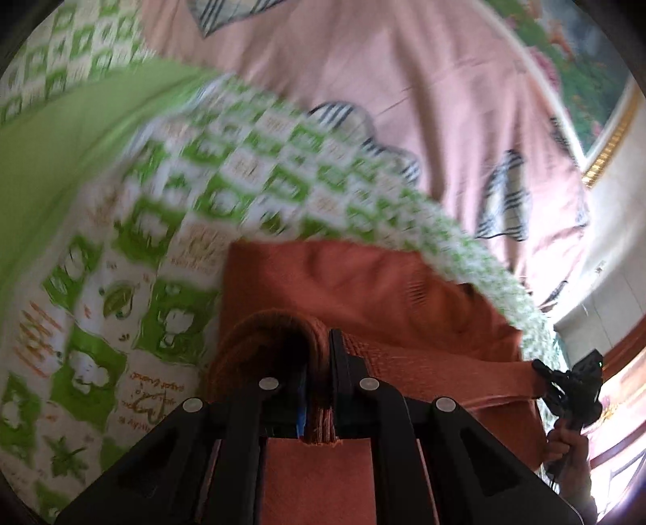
### Guess how far the small rust-orange knit garment at 364,291 is from the lens. Round it.
about 20 centimetres

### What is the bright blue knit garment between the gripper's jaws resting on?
The knit garment is rust-orange, not blue, and it is resting on patterned bedding.

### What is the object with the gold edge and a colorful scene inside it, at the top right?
It is a framed picture on the wall.

### How far away from the viewer does the green-and-white patterned quilt at 133,250 sit? Round it.
about 12 centimetres

### Which has the larger depth value, pixel 510,306 or pixel 502,156?
pixel 510,306

### In this picture, how far from the camera is pixel 482,210? Round it.
about 40 centimetres

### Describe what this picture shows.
A black gripper holds part of a knit garment over a bed with patterned bedding, while a hand holds a black device at the right and a framed picture hangs behind.

